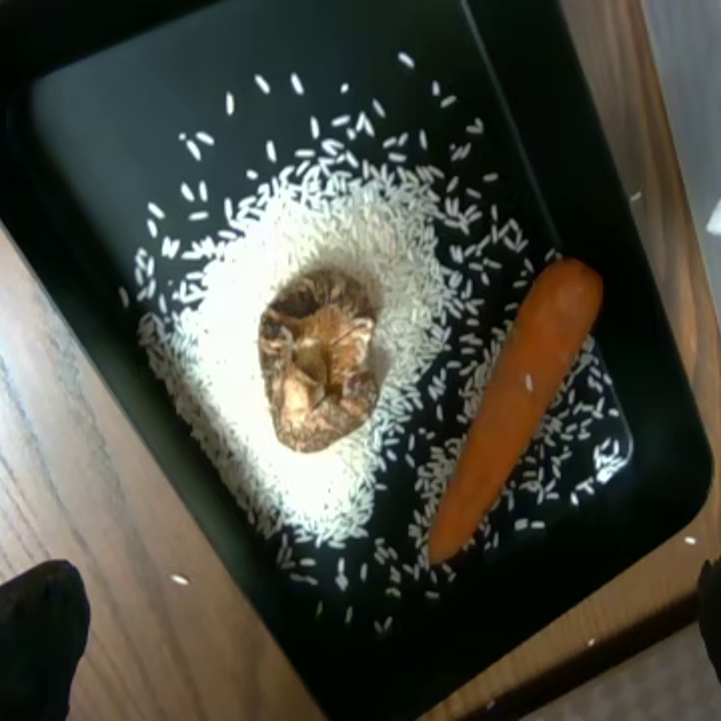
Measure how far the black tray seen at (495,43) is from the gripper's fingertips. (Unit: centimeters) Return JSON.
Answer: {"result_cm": 21.9}
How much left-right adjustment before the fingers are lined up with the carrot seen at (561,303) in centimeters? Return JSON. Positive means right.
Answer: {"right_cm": 6.5}
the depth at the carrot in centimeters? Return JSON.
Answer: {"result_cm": 25.1}
